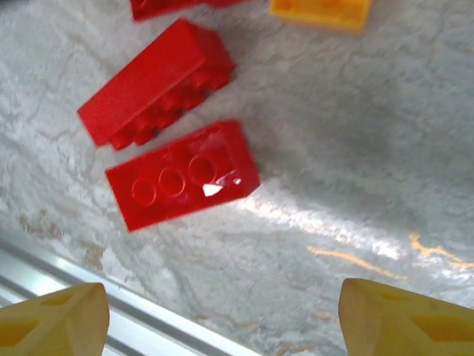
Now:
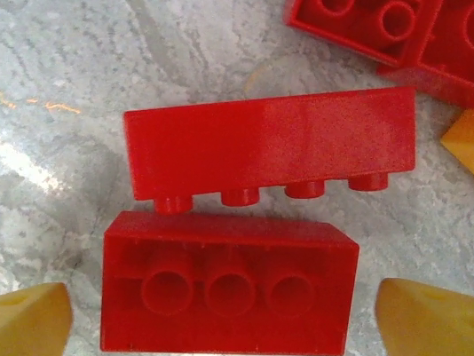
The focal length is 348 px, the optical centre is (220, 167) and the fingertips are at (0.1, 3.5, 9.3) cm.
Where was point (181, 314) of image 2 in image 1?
[156, 202]
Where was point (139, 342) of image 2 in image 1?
[143, 222]
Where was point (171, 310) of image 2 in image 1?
[150, 201]
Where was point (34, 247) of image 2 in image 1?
[109, 200]
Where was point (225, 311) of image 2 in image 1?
[172, 191]
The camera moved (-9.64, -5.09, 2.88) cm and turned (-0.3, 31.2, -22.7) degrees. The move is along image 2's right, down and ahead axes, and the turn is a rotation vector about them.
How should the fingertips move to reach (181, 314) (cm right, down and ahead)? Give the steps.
Match in image 1: (156, 202)
Lens distortion: small
Without the rotation = (156, 202) rotated by (0.3, -31.2, 22.7) degrees = (-96, 129)
Disparity in x = -96 - 181 = -277 px
Pixels from centre = -96 - 220 = -316 px
Depth = (focal length * move right - pixels from centre * move ahead) / disparity = (348 * (-9.64) - (-316) * 2.88) / (-277) = (-3354.72 - (-910.08)) / (-277) = -2444.64 / (-277) = 8.8 cm
Right of the camera = (x - centre x) * depth / focal length = (181 - 220) * 8.8 / 348 = -1.0 cm
Down from the camera = (y - centre y) * depth / focal length = (314 - 167) * 8.8 / 348 = 3.7 cm
From the fingertips = (right, down, depth) - fingertips = (-1.0, 3.7, 8.8) - (0.1, 3.5, 9.3) = (-1.1, 0.2, -0.5) cm
Between the fingers? yes
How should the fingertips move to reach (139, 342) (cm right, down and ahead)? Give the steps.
Match in image 1: (143, 222)
Lens distortion: small
Without the rotation = (143, 222) rotated by (0.3, -31.2, 22.7) degrees = (-130, 146)
Disparity in x = -130 - 139 = -269 px
Pixels from centre = -130 - 220 = -350 px
Depth = (focal length * move right - pixels from centre * move ahead) / disparity = (348 * (-9.64) - (-350) * 2.88) / (-269) = (-3354.72 - (-1008)) / (-269) = -2346.72 / (-269) = 8.7 cm
Right of the camera = (x - centre x) * depth / focal length = (139 - 220) * 8.7 / 348 = -2.0 cm
Down from the camera = (y - centre y) * depth / focal length = (342 - 167) * 8.7 / 348 = 4.4 cm
From the fingertips = (right, down, depth) - fingertips = (-2.0, 4.4, 8.7) - (0.1, 3.5, 9.3) = (-2.1, 0.9, -0.6) cm
Between the fingers? maybe
